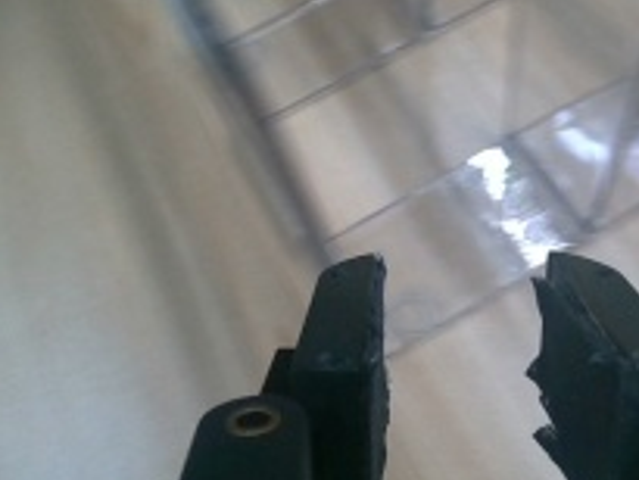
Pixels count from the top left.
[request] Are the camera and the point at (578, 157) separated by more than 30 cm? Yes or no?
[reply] No.
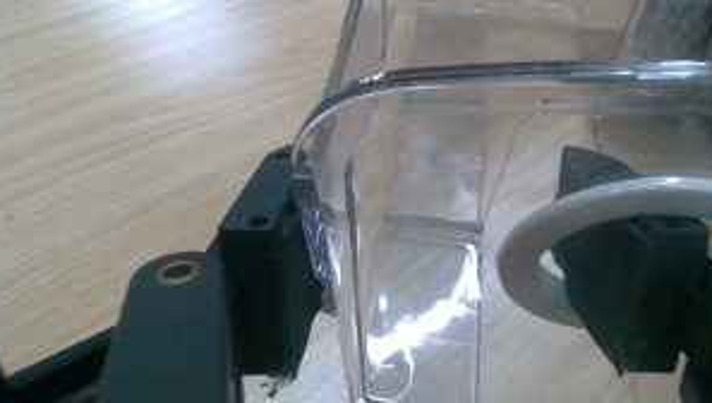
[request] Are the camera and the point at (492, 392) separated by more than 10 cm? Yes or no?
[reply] Yes.
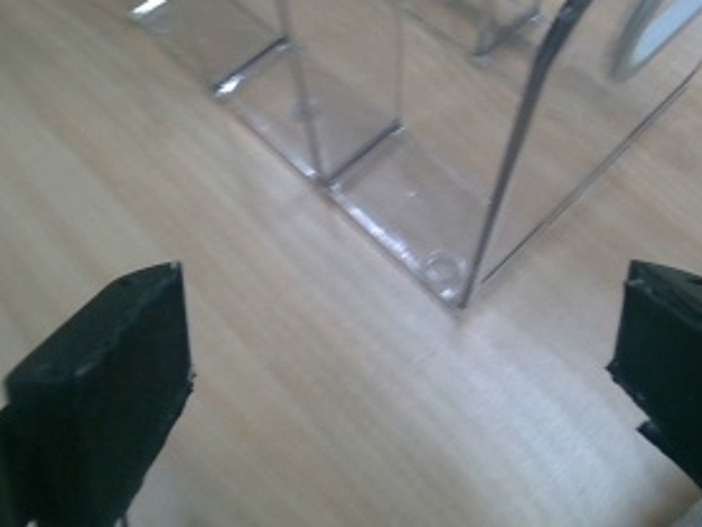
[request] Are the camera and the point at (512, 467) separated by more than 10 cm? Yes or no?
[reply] Yes.
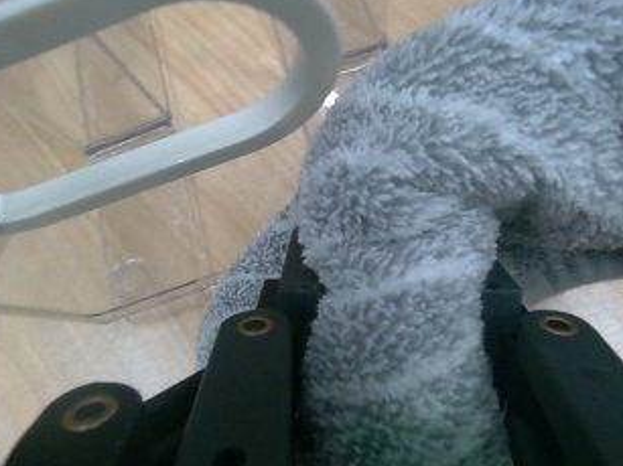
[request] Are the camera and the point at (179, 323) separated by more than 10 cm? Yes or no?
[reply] Yes.
